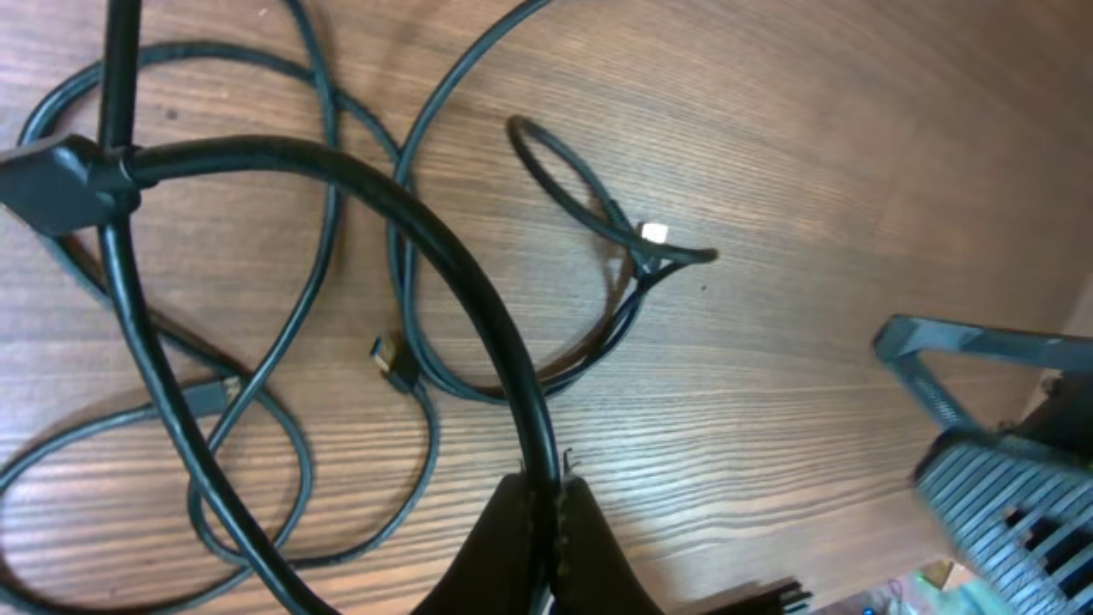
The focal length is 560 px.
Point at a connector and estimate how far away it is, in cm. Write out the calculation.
Pixel: (397, 361)
Edge pixels: (377, 337), (414, 387)
Span in pixels = sqrt((414 - 377)^2 + (387 - 337)^2) = 62 px
Actual span ≈ 3.0 cm
Depth = focal length * actual span / span in pixels = 560 * 3.0 / 62 = 27.1 cm
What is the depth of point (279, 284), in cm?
23.4
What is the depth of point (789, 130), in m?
0.348
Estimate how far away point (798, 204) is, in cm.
37.4
